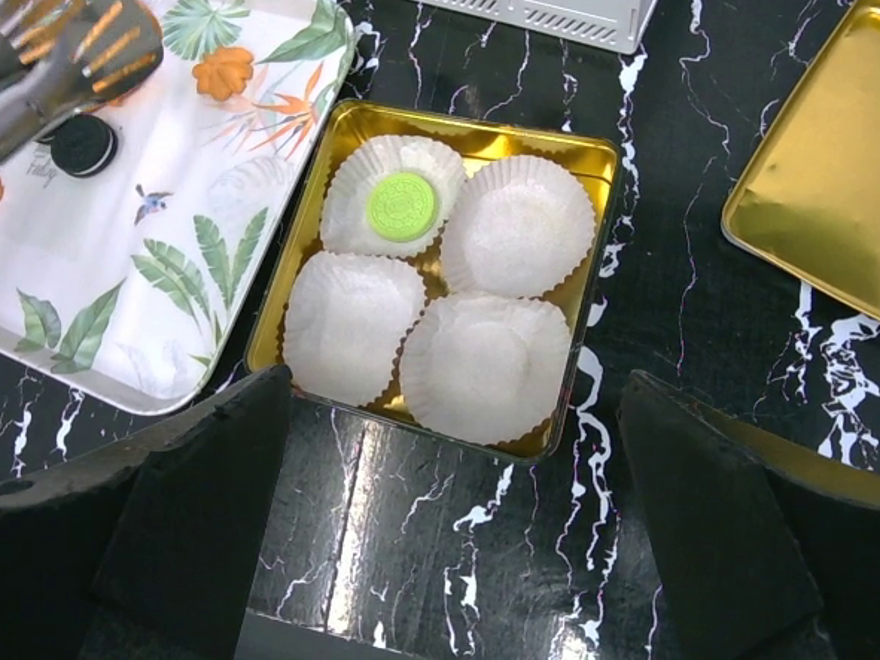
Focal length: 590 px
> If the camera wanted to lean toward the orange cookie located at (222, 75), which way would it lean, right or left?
left
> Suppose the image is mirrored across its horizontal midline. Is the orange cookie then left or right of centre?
left
